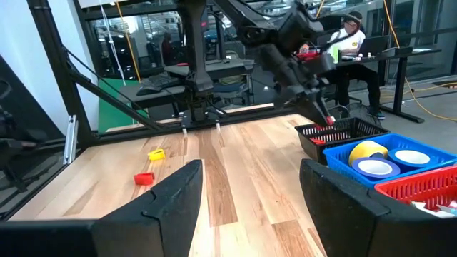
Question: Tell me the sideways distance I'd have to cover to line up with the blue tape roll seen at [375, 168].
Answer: 20.0 centimeters to the right

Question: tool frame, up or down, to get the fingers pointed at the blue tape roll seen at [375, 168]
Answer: Down

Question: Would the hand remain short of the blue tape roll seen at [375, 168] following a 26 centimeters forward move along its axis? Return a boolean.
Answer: False

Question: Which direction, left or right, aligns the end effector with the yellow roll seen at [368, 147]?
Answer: Right

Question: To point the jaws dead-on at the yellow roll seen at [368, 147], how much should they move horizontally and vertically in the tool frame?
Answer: 21.6 centimeters to the right, then 10.6 centimeters down

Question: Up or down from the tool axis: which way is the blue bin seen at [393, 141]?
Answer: Down

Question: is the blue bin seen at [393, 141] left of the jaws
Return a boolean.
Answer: False

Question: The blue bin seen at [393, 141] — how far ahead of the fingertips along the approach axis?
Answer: 28.8 centimeters

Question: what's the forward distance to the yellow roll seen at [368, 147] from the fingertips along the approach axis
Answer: 25.3 centimeters

